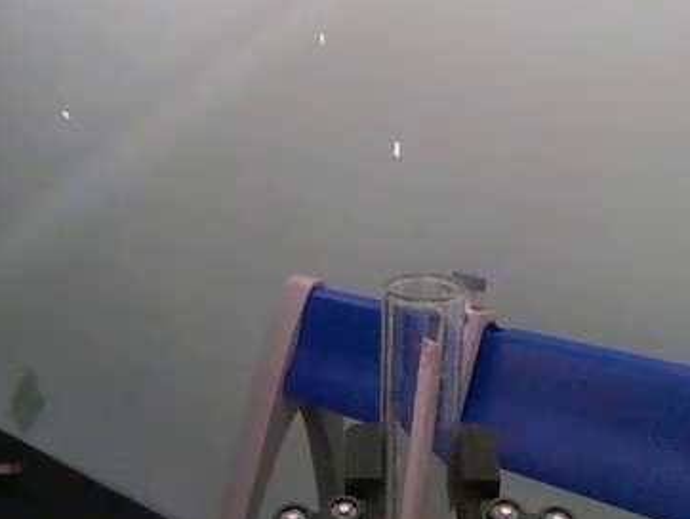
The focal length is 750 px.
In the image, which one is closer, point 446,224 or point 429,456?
point 429,456

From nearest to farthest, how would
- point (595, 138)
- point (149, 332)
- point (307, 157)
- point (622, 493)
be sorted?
1. point (622, 493)
2. point (595, 138)
3. point (307, 157)
4. point (149, 332)

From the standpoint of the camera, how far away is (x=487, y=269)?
51.0 cm

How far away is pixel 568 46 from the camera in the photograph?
1.522ft

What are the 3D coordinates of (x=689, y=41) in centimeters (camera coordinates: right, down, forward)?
(20.1, -12.7, 41.9)

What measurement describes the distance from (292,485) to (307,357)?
21.5 centimetres

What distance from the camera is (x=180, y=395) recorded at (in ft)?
2.34

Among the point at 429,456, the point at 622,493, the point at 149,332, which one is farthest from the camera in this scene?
the point at 149,332

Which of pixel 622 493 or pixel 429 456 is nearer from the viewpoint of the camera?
pixel 429 456

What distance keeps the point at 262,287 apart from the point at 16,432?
0.43m

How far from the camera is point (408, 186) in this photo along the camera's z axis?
0.55 m

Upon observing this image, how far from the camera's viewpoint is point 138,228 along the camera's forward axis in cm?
73.8

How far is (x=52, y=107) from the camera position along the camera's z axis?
816 millimetres

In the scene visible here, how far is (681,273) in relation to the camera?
43.2 centimetres

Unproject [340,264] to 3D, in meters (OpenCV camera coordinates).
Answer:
(-0.003, 0.003, 0.588)

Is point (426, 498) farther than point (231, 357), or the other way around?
point (231, 357)

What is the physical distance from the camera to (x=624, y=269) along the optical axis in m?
0.45

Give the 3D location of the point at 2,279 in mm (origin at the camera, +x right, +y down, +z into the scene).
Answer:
(-396, 22, 892)

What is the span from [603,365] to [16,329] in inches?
28.52

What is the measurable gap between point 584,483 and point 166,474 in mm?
481

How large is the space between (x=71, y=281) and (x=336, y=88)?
1.299 feet

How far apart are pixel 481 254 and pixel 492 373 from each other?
0.14 metres

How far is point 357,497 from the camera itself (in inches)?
5.76
